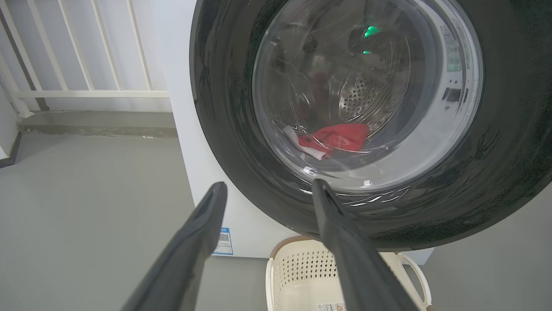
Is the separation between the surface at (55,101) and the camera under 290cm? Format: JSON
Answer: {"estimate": true}
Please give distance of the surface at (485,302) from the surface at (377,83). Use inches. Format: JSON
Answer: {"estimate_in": 22.9}
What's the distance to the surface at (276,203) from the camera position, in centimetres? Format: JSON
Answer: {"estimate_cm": 41.8}
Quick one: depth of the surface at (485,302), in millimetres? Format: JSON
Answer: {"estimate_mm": 505}
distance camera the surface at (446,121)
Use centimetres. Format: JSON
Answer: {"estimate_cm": 37.2}
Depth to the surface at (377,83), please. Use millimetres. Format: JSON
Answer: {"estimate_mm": 381}
